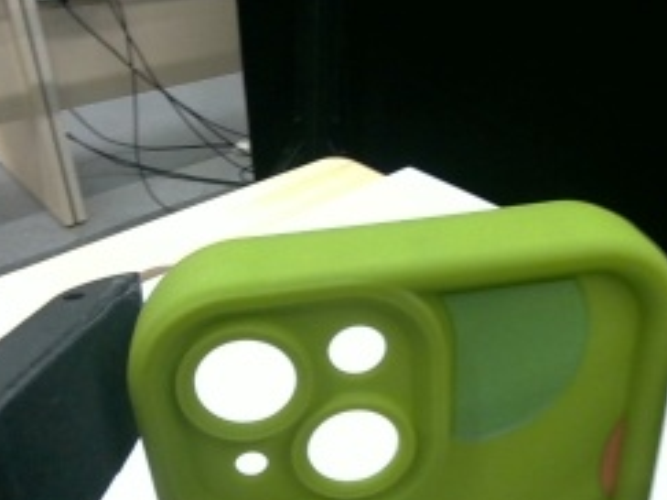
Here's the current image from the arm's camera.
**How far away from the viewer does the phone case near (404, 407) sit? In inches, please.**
3.2

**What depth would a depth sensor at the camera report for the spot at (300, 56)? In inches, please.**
53.5

